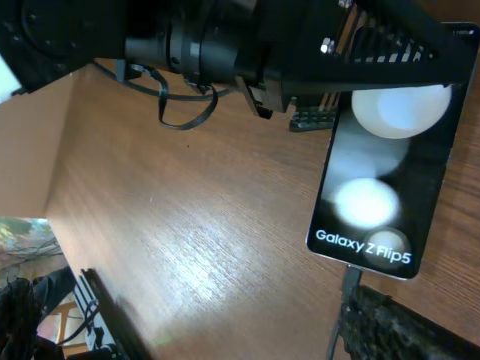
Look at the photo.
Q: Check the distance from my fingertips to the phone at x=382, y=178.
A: Estimated at 16.6 cm.
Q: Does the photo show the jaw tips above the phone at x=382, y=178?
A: No.
